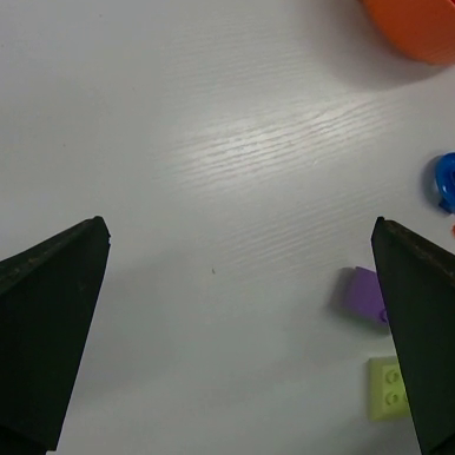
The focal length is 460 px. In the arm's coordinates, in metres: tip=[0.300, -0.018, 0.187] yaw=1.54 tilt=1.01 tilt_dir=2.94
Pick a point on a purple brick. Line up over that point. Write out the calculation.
Purple brick: pixel (363, 301)
Where the gripper would land: (180, 229)
Offset right in the picture: about 0.129 m
Offset up in the picture: about -0.052 m
Picture right, in the arm's axes = (cos(yaw), sin(yaw)) = (cos(1.54), sin(1.54)) = (0.031, 1.000)
Picture up, in the arm's axes = (-sin(yaw), cos(yaw)) = (-1.000, 0.031)
Move = offset right * picture right + offset up * picture up = 0.129 * (0.031, 1.000) + (-0.052) * (-1.000, 0.031) = (0.056, 0.127) m
Target = tip + move = (0.300, -0.018) + (0.056, 0.127) = (0.356, 0.109) m
Distance to move = sqrt(0.056^2 + 0.127^2) = 0.139 m
Lined up before moving (within 0.02 m)? 0.139 >= 0.02, so no
